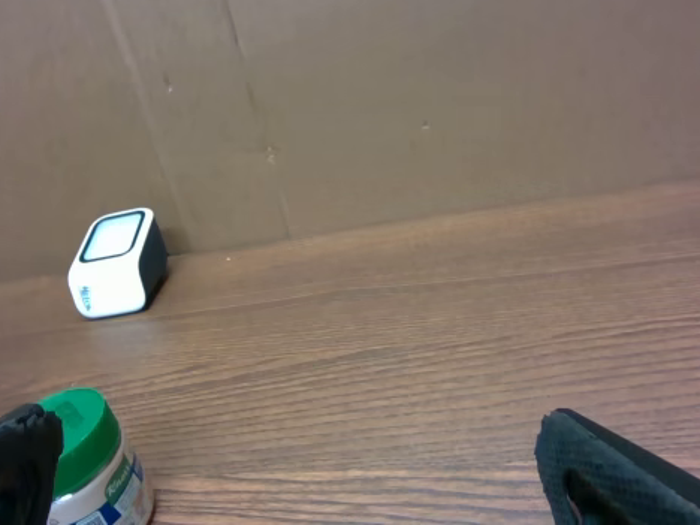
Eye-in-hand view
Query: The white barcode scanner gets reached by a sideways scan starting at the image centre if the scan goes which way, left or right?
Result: Left.
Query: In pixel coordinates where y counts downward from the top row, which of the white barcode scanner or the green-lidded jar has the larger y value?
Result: The green-lidded jar.
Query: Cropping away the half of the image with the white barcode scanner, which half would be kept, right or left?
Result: Right.
